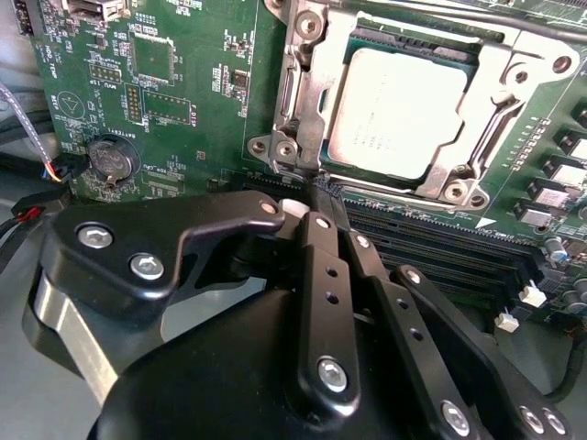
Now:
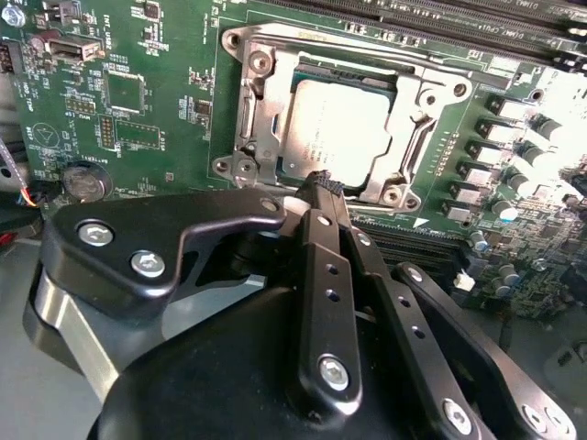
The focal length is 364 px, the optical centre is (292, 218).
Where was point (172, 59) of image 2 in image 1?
[206, 19]
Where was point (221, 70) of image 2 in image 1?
[262, 34]
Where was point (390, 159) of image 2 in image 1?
[458, 148]
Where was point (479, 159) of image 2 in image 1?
[573, 154]
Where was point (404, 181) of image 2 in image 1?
[473, 176]
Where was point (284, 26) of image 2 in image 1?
out of view
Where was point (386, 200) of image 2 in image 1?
[448, 196]
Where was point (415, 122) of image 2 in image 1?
[497, 104]
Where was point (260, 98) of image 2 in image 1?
[307, 69]
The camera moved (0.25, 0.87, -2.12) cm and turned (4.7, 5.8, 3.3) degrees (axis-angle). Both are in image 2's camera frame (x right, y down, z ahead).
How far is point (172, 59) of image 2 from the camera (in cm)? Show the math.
In image 1: (206, 19)
Lens distortion: small
Without the rotation = (206, 19) rotated by (-4.7, -5.8, -3.3) degrees = (160, 57)
Shift in x = 160 - 172 = -12 px
Pixels from centre = 160 - 292 = -132 px
Depth = (focal length * move right - pixels from centre * move ahead) / shift = (364 * 0.25 - (-132) * (-2.12)) / (-12) = (91 - 279.84) / (-12) = -188.84 / (-12) = 15.7 cm
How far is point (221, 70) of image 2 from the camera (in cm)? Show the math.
In image 1: (262, 34)
Lens distortion: small
Without the rotation = (262, 34) rotated by (-4.7, -5.8, -3.3) degrees = (217, 71)
Shift in x = 217 - 221 = -4 px, too small to triangulate
Depth by eye: about 15.0 cm
